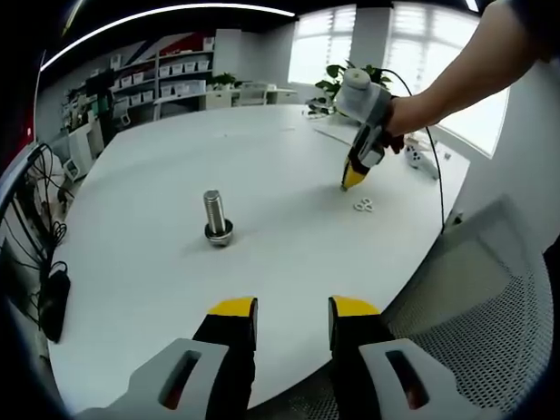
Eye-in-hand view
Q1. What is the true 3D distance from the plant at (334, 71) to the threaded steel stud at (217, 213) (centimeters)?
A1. Roughly 99.4 cm

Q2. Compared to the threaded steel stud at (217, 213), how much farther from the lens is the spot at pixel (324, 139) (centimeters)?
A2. Roughly 40.1 cm

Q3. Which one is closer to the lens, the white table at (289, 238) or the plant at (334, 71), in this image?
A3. The white table

